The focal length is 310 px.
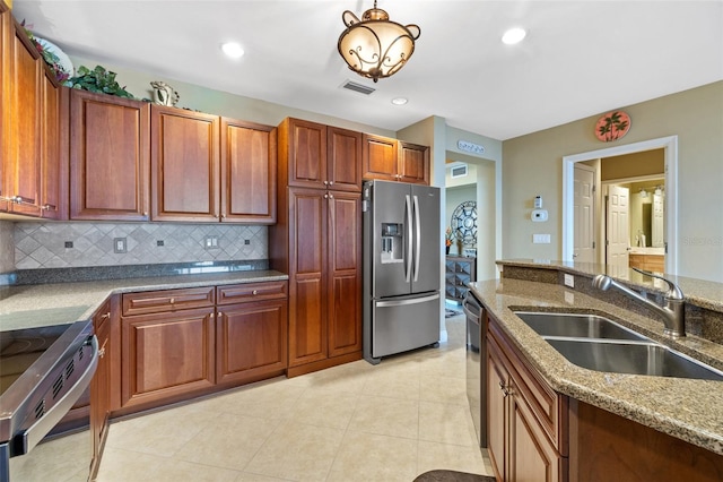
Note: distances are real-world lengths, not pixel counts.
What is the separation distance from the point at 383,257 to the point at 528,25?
2154mm

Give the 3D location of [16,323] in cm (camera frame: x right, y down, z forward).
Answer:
(-150, 36, 134)

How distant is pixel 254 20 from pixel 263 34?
13cm

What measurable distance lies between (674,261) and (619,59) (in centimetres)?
207

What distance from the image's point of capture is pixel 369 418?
2191mm

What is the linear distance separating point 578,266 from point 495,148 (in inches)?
113

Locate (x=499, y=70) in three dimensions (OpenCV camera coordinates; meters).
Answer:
(1.20, -1.47, 2.68)

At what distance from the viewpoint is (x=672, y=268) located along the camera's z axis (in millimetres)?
3111

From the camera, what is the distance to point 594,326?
59.7 inches

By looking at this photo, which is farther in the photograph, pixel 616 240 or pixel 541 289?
pixel 616 240

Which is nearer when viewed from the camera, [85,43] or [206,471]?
[206,471]

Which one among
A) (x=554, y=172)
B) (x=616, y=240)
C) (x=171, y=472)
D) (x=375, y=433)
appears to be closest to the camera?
(x=171, y=472)

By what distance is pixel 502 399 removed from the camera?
1.43 m

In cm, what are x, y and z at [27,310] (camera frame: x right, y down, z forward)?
(-167, 35, 155)

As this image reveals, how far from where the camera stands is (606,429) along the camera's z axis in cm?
81

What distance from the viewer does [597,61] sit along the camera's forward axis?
2.54 meters

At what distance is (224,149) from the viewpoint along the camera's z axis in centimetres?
269

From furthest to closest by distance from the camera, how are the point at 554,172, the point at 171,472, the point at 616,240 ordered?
the point at 616,240, the point at 554,172, the point at 171,472

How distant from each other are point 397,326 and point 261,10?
2800 mm

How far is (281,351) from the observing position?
275cm

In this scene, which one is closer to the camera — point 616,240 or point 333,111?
point 333,111

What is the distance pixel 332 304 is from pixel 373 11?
2.30 meters

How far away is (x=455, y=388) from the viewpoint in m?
2.60
